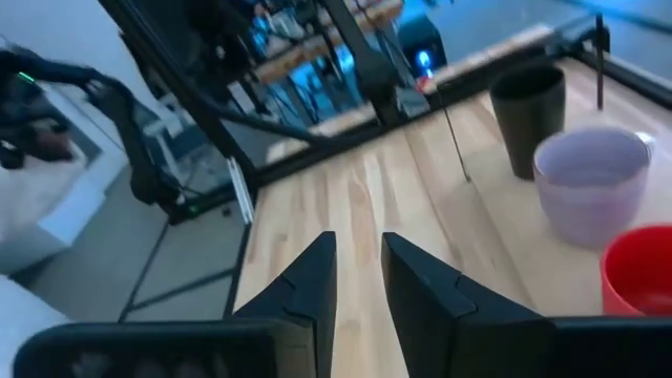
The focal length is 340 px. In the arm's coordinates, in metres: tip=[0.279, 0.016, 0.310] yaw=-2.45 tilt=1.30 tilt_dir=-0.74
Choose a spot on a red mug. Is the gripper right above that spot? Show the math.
Red mug: at (635, 263)
Where the gripper would land: below the picture
Error right in the picture ≈ 0.149 m
Error up in the picture ≈ 0.104 m
Picture right, in the arm's axes = (cos(yaw), sin(yaw)) = (cos(-2.45), sin(-2.45)) = (-0.770, -0.638)
Picture up, in the arm's axes = (-sin(yaw), cos(yaw)) = (0.638, -0.770)
Move = error right × picture right + error up × picture up = 0.149 × (-0.770, -0.638) + 0.104 × (0.638, -0.770) = (-0.048, -0.175) m
New position = tip + move = (0.279, 0.016) + (-0.048, -0.175) = (0.231, -0.159) m
Length of the move = √((-0.048)² + (-0.175)²) = 0.181 m
Lined up (within 0.02 m)? 0.181 ≥ 0.02, so no
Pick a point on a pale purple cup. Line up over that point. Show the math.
Pale purple cup: at (591, 161)
Where the gripper would land: below the picture
Error right in the picture ≈ 0.179 m
Error up in the picture ≈ 0.221 m
Picture right, in the arm's axes = (cos(yaw), sin(yaw)) = (cos(-2.45), sin(-2.45)) = (-0.770, -0.638)
Picture up, in the arm's axes = (-sin(yaw), cos(yaw)) = (0.638, -0.770)
Move = error right × picture right + error up × picture up = 0.179 × (-0.770, -0.638) + 0.221 × (0.638, -0.770) = (0.003, -0.284) m
New position = tip + move = (0.279, 0.016) + (0.003, -0.284) = (0.282, -0.268) m
Length of the move = √(0.003² + (-0.284)²) = 0.284 m
Lined up already (within 0.02 m)? 0.284 ≥ 0.02, so no
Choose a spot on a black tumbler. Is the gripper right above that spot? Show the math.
Black tumbler: at (542, 108)
Where the gripper would land: below the picture
Error right in the picture ≈ 0.158 m
Error up in the picture ≈ 0.271 m
Picture right, in the arm's axes = (cos(yaw), sin(yaw)) = (cos(-2.45), sin(-2.45)) = (-0.770, -0.638)
Picture up, in the arm's axes = (-sin(yaw), cos(yaw)) = (0.638, -0.770)
Move = error right × picture right + error up × picture up = 0.158 × (-0.770, -0.638) + 0.271 × (0.638, -0.770) = (0.051, -0.309) m
New position = tip + move = (0.279, 0.016) + (0.051, -0.309) = (0.330, -0.293) m
Length of the move = √(0.051² + (-0.309)²) = 0.313 m
Lined up (within 0.02 m)? 0.313 ≥ 0.02, so no
